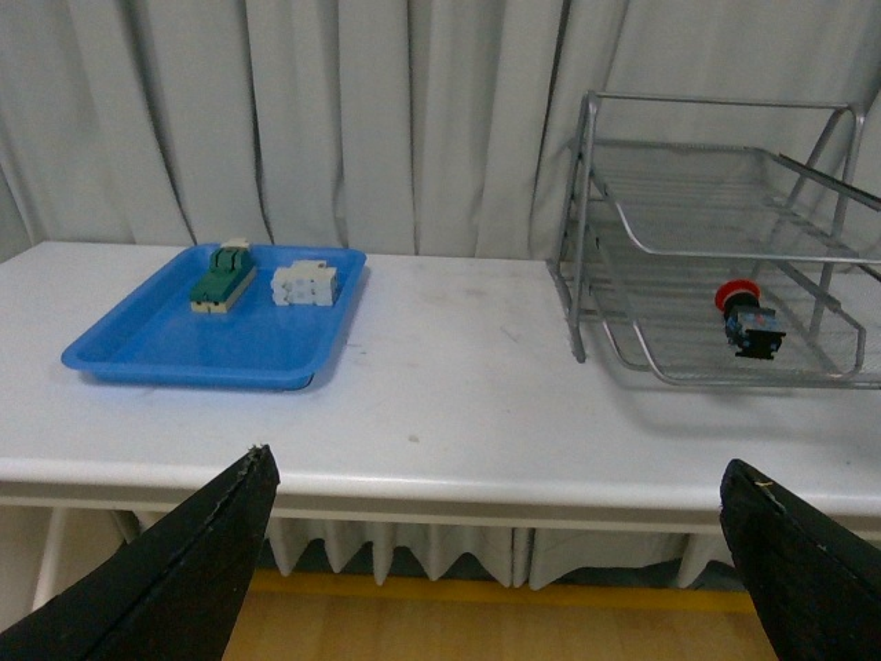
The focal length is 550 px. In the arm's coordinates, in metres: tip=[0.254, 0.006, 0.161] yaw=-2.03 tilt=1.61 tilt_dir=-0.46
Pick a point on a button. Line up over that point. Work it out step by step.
Button: pixel (746, 321)
Spot straight below the gripper: below the picture
Error right in the picture ≈ 0.252 m
Error up in the picture ≈ 0.329 m
Picture right, in the arm's axes = (cos(yaw), sin(yaw)) = (cos(-2.03), sin(-2.03)) = (-0.443, -0.896)
Picture up, in the arm's axes = (-sin(yaw), cos(yaw)) = (0.896, -0.443)
Move = error right × picture right + error up × picture up = 0.252 × (-0.443, -0.896) + 0.329 × (0.896, -0.443) = (0.183, -0.372) m
Target = tip + move = (0.254, 0.006) + (0.183, -0.372) = (0.437, -0.366) m
Distance to move = √(0.183² + (-0.372)²) = 0.415 m
Lined up before the move (within 0.02 m)? 0.415 ≥ 0.02, so no
